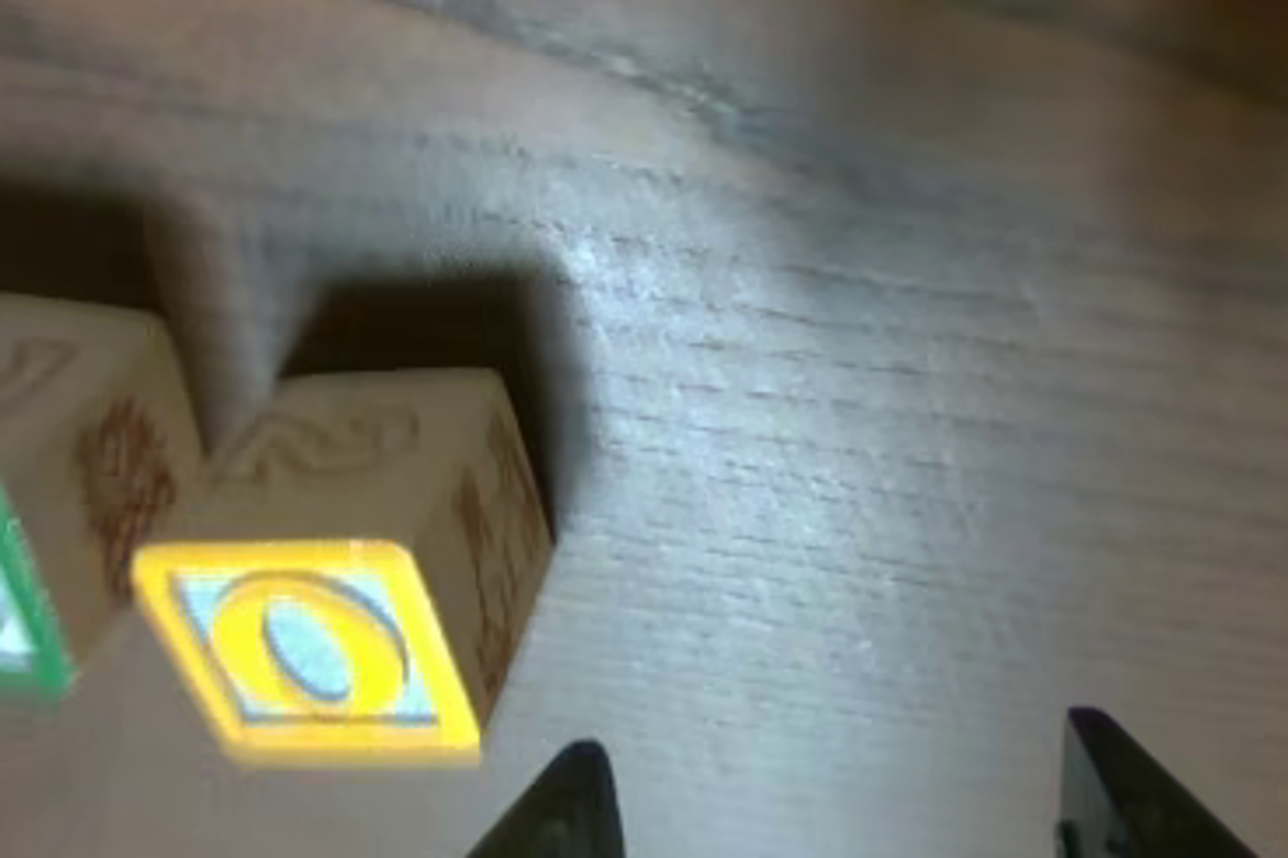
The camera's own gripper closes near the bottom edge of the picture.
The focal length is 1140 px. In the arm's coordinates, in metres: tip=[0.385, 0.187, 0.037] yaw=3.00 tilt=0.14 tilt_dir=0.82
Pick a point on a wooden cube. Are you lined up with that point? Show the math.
Wooden cube: pixel (344, 565)
Where the gripper would land: (837, 494)
Offset right in the picture ≈ -0.044 m
Offset up in the picture ≈ 0.011 m, after correcting for the viewing angle (in raw pixels, the point is below the landing spot)
Picture right, in the arm's axes = (cos(yaw), sin(yaw)) = (cos(3.00), sin(3.00)) = (-0.990, 0.141)
Picture up, in the arm's axes = (-sin(yaw), cos(yaw)) = (-0.141, -0.990)
Move = offset right · picture right + offset up · picture up = -0.044 · (-0.990, 0.141) + 0.011 · (-0.141, -0.990) = (0.042, -0.017) m
New position = tip + move = (0.385, 0.187) + (0.042, -0.017) = (0.427, 0.170) m
Distance to move = √(0.042² + (-0.017)²) = 0.045 m
Lined up (within 0.02 m)? 0.045 ≥ 0.02, so no
